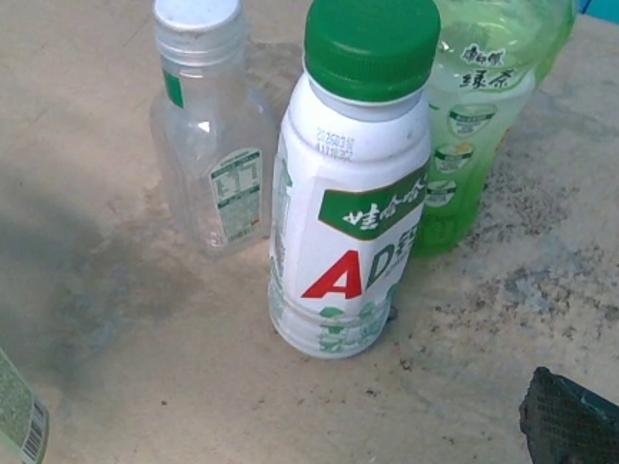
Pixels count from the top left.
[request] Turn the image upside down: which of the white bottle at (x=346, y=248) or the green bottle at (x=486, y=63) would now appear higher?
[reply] the white bottle
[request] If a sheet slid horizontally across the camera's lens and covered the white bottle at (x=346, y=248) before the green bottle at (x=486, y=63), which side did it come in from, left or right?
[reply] left
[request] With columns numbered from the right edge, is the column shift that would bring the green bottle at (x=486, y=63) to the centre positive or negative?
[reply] positive
